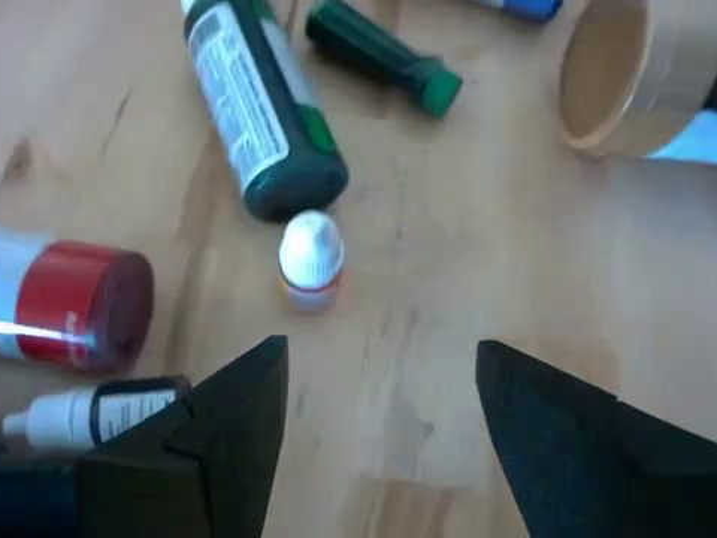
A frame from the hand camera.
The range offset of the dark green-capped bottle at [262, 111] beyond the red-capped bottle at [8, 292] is 1 inch.
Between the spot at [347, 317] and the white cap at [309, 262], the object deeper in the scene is the spot at [347, 317].
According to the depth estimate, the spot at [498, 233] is 7 inches from the camera.
